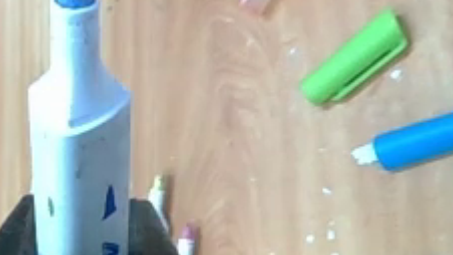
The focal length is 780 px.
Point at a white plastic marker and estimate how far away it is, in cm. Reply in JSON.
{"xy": [79, 107], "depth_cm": 9.3}
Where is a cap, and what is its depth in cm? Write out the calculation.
Position in the image: (381, 41)
Edge pixels: (312, 101), (400, 25)
Size in the image = sqrt((400 - 312)^2 + (101 - 25)^2) = 116 px
True size: about 4.0 cm
Distance from the camera = focal length * true size / size in the image = 780 * 4.0 / 116 = 26.9 cm
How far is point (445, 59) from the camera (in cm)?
26.4
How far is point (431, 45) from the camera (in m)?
0.267
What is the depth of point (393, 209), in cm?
26.7
